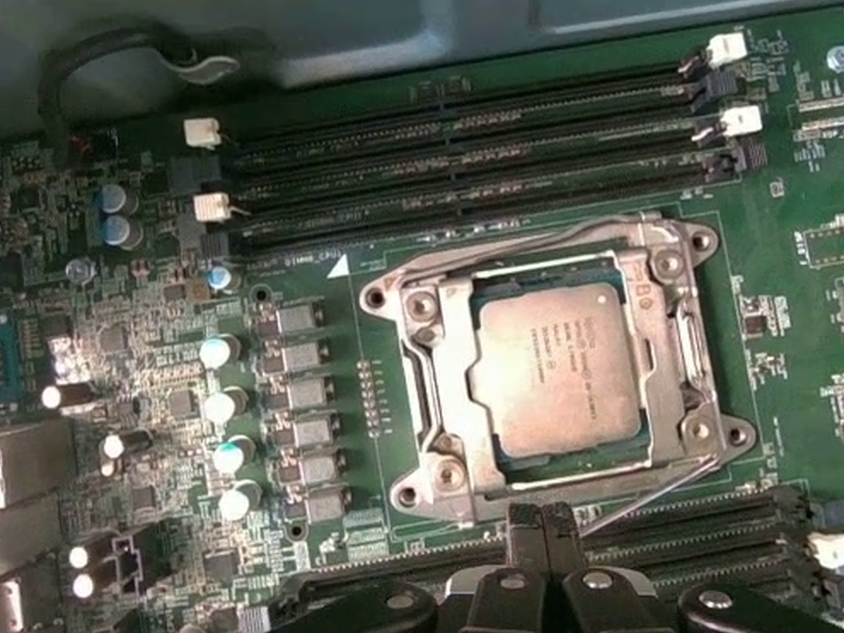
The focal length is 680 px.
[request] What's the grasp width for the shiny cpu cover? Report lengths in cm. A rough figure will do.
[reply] Approximately 4 centimeters.
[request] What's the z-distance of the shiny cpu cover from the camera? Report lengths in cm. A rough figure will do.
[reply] Approximately 18 centimeters.
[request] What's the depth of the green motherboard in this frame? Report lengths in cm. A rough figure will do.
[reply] Approximately 19 centimeters.
